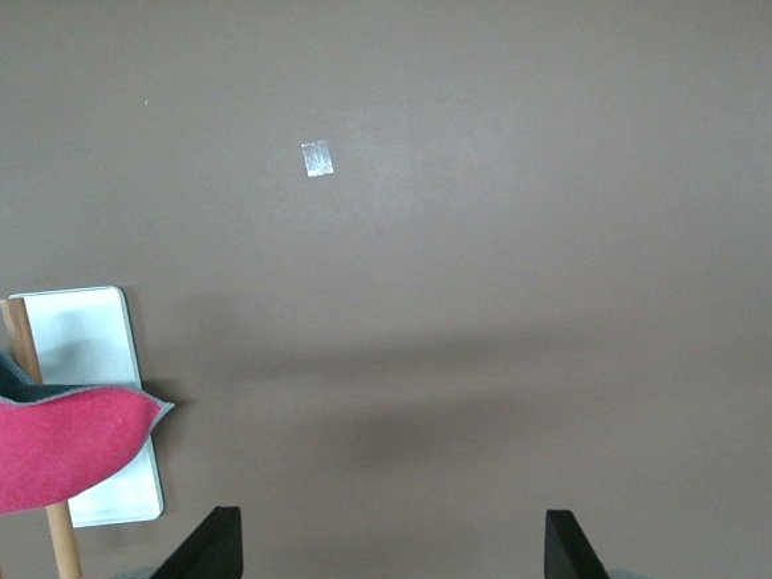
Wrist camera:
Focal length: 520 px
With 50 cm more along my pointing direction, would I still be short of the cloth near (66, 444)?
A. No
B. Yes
A. No
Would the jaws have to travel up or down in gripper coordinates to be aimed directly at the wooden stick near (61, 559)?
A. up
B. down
B. down
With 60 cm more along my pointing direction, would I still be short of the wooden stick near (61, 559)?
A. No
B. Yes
A. No
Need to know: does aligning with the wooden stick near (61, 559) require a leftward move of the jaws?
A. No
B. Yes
B. Yes
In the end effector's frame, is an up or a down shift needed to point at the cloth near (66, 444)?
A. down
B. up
A. down
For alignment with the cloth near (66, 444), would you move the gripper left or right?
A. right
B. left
B. left
